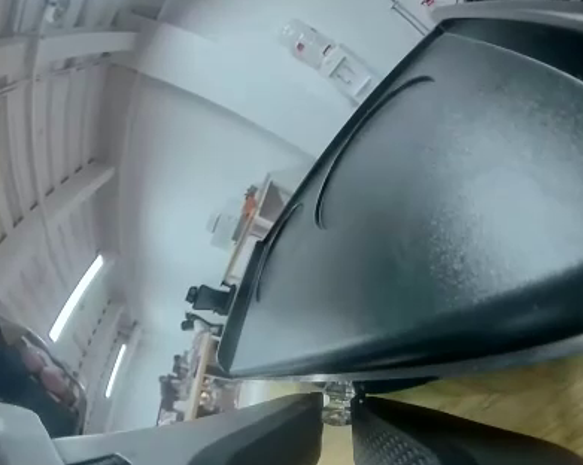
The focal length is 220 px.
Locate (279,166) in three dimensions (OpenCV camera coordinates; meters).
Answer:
(-0.221, -1.152, 4.029)

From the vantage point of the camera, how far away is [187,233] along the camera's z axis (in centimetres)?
491.1

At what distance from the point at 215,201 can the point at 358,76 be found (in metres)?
3.20

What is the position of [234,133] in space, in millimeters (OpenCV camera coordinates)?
(-942, -1620, 3740)

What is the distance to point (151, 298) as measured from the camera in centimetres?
611.7

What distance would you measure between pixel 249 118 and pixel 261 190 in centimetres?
108.3

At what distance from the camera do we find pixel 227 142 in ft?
12.54

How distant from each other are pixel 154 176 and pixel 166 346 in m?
5.87

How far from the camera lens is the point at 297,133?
3456 mm

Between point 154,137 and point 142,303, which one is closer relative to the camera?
point 154,137

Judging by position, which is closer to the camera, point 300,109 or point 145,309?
point 300,109

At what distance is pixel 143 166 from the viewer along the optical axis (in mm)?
4019

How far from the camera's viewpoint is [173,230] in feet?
15.92

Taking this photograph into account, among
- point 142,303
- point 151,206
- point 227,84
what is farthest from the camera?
point 142,303

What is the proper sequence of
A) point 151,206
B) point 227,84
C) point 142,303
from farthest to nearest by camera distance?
point 142,303, point 151,206, point 227,84

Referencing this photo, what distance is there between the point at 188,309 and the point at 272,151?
16.980 feet

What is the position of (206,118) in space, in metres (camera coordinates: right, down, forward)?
(-1.384, -1.841, 3.605)

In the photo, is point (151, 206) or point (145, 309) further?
point (145, 309)

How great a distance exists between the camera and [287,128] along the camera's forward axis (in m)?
3.43

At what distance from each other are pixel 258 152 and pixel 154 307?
560.4 cm

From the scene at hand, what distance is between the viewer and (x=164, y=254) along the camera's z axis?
5.23 metres

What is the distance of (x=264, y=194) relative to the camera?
332.0 centimetres

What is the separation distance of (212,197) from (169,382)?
232.39 inches
